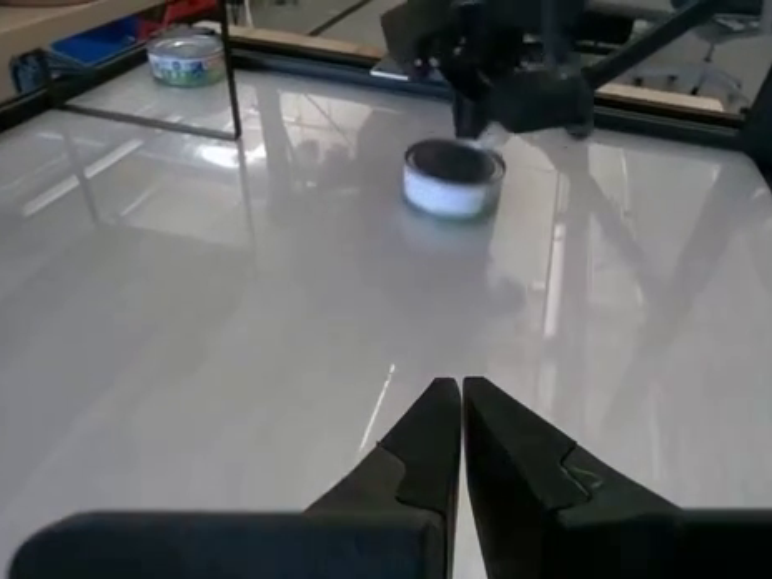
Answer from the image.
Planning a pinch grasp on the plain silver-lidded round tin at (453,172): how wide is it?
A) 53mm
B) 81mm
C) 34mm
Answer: B
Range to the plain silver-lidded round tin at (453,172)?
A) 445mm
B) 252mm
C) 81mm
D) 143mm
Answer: A
